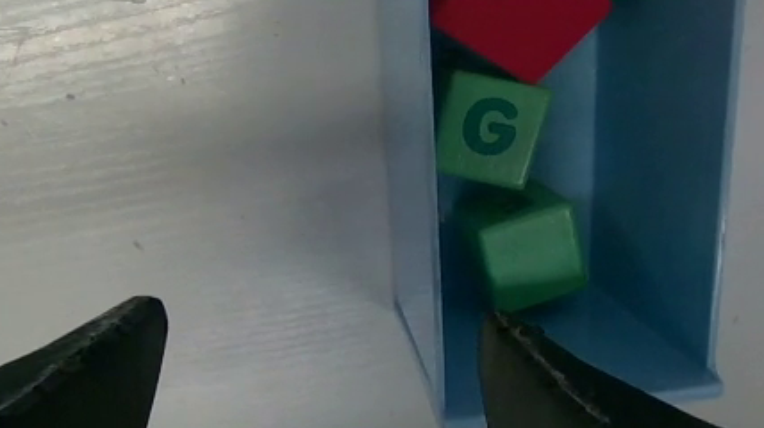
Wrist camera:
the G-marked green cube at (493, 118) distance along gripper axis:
7 cm
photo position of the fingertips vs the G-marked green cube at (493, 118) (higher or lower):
lower
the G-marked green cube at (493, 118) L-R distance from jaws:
5 cm to the right
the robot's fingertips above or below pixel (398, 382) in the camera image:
above
